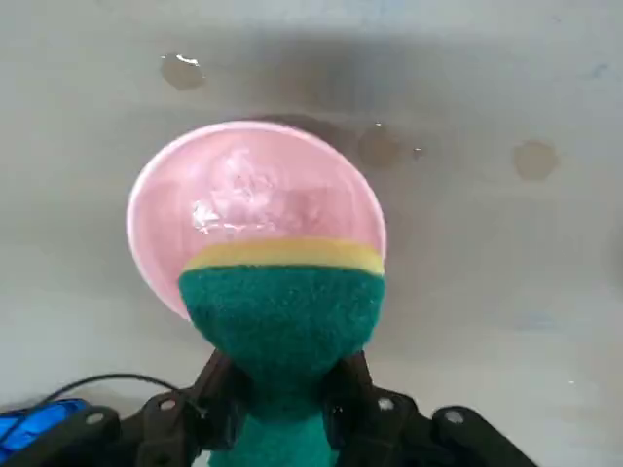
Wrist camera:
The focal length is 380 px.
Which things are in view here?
A bowl, a sponge, a gripper, a cable, something blue and some liquid drops
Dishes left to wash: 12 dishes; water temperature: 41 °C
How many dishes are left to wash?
12 dishes
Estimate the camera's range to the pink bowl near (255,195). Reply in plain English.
The pink bowl near (255,195) sits about 8.2 inches away.
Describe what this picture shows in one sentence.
A black gripper holds a green and yellow sponge against a wet pink bowl on a pale surface dotted with drops of liquid.
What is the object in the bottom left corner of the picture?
Something bright blue, partly visible
